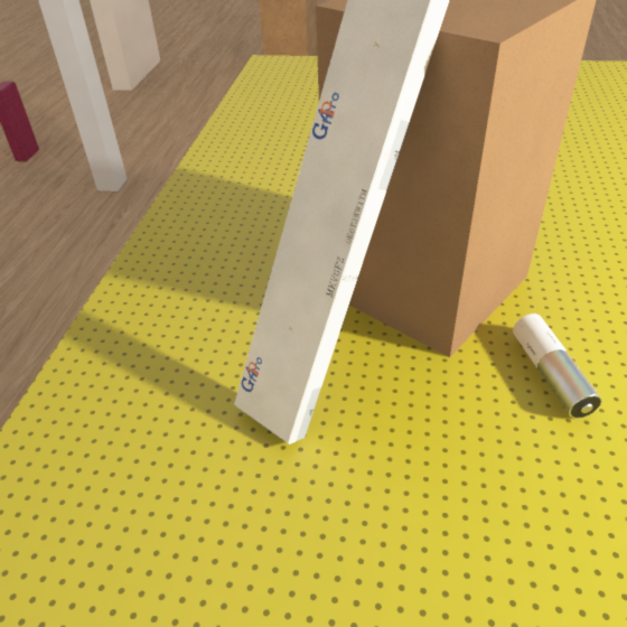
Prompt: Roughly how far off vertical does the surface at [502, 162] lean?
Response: 0 deg

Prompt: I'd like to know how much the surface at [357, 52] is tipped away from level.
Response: 61 deg

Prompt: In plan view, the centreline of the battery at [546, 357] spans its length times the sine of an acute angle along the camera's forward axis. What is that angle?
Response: 78 deg

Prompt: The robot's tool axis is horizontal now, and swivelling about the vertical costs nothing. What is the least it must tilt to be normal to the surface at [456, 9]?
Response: 90 deg

